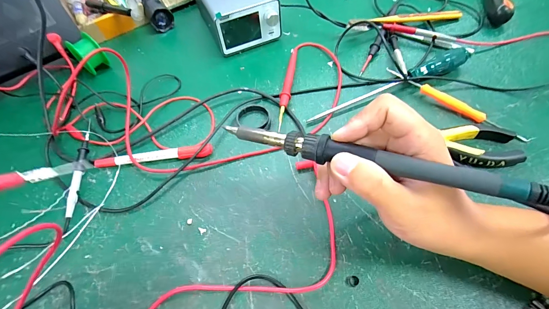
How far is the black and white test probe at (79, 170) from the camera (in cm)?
33.3
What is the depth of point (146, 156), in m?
0.33
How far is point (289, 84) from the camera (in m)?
0.38
